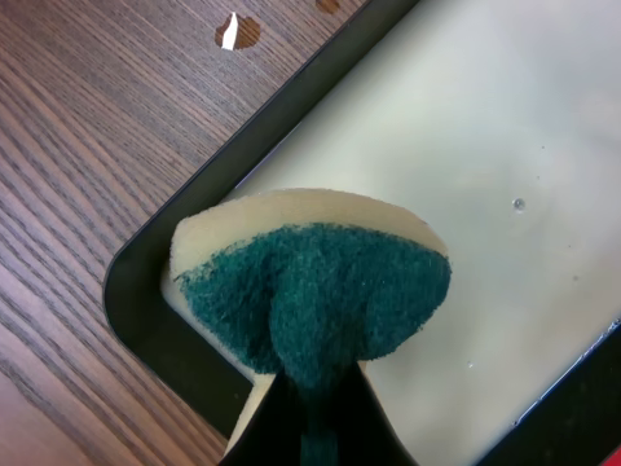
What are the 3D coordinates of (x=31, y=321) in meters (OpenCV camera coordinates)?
(-0.126, 0.040, 0.193)

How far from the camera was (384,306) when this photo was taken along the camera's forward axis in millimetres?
85

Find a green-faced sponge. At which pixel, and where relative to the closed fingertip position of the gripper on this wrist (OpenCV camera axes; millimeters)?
(309,293), offset (-2, -23, -16)

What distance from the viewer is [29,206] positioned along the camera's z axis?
190 millimetres

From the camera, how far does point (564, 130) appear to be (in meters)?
0.19

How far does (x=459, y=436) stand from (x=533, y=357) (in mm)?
51

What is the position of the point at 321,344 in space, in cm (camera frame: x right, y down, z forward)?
(0.2, 2.1, 7.9)

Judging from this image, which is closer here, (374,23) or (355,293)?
(355,293)

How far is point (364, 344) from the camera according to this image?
8.4 cm

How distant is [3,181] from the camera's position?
18.9cm

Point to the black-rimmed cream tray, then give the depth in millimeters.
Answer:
(529,194), 189 millimeters

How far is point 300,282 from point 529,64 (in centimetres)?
16.9

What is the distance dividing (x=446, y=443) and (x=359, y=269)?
0.16 m

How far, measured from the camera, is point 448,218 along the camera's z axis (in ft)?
0.62

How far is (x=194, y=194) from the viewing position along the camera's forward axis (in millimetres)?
159

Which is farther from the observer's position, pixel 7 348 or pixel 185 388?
pixel 7 348

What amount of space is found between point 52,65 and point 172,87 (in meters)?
0.05

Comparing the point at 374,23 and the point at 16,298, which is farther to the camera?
the point at 16,298

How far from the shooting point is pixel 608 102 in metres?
0.19
